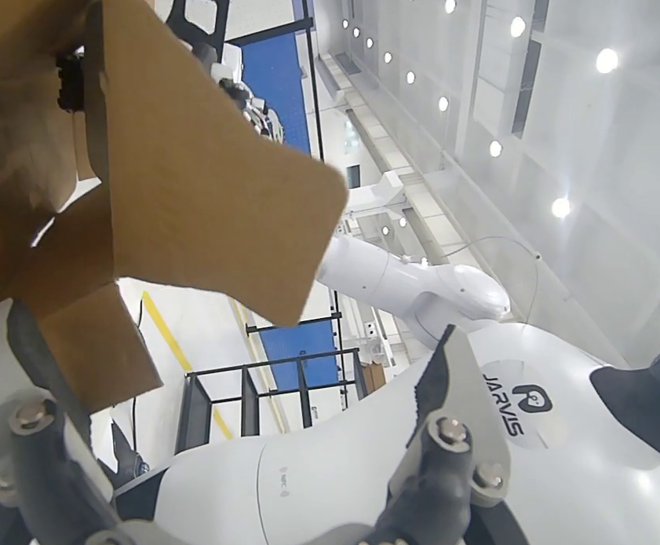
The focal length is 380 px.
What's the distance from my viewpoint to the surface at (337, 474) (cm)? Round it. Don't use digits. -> Forty-five centimetres.
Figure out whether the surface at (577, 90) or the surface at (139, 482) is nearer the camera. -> The surface at (139, 482).
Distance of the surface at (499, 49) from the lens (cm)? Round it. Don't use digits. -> Four hundred sixty-seven centimetres.
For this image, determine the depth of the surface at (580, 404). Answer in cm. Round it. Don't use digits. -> Forty centimetres.
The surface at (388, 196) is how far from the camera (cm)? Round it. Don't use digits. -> Six hundred eleven centimetres.
